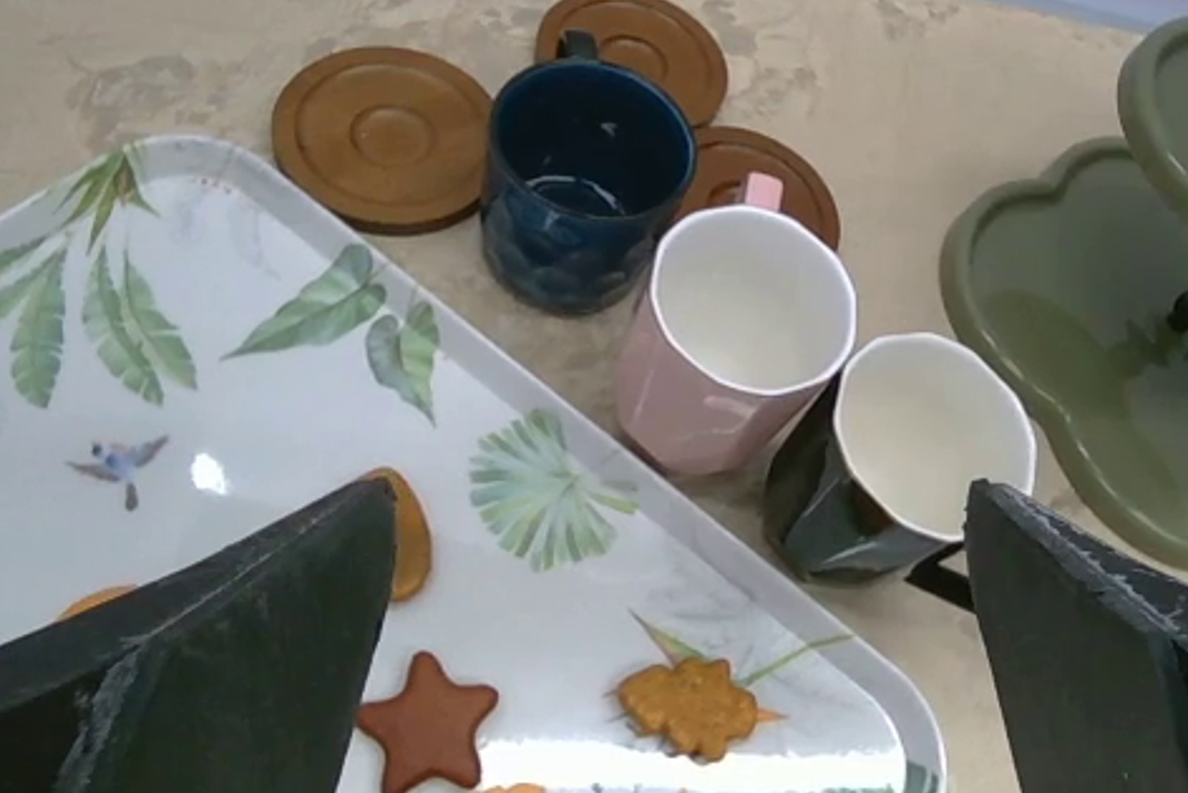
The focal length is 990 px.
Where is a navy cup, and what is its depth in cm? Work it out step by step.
Location: (595, 154)
Edge pixels: (497, 277), (647, 82)
Apparent span = √((647 − 497)² + (277 − 82)²) = 246 px
Physical span ≈ 11.2 cm
Depth = focal length × physical span ÷ apparent span = 990 × 11.2 ÷ 246 = 45.1 cm
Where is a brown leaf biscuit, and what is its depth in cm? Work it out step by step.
Location: (690, 701)
Edge pixels: (661, 666), (724, 750)
Apparent span = √((724 − 661)² + (750 − 666)²) = 105 px
Physical span ≈ 4.1 cm
Depth = focal length × physical span ÷ apparent span = 990 × 4.1 ÷ 105 = 38.7 cm
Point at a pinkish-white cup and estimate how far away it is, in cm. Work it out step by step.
Location: (741, 336)
Edge pixels: (625, 430), (815, 240)
Apparent span = √((815 − 625)² + (430 − 240)²) = 269 px
Physical span ≈ 11.0 cm
Depth = focal length × physical span ÷ apparent span = 990 × 11.0 ÷ 269 = 40.5 cm
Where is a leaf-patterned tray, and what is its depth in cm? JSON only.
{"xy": [164, 348], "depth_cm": 39.8}
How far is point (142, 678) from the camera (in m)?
0.083
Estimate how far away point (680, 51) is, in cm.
56.1
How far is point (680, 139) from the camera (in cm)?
43.5
